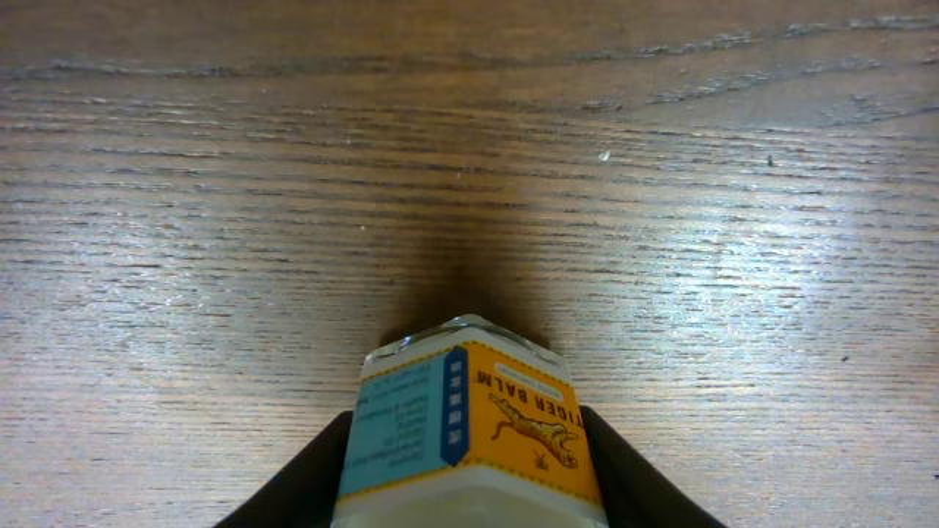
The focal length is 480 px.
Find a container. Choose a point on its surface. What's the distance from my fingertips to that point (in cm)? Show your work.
Where the fingertips would meet: pixel (466, 433), depth ≈ 9.5 cm
Container: pixel (467, 452), depth ≈ 6.4 cm
Ahead = object depth - fingertip depth = 6.4 - 9.5 = -3.1 cm
Right of the fingertips ≈ 0.0 cm
Down from the fingertips ≈ -0.8 cm
Distance = √(ahead² + right² + down²) = √((-3.1)² + 0.0² + (-0.8)²) = 3.2 cm
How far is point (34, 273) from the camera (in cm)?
8.2
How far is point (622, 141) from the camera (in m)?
0.072
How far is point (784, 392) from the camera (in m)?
0.105
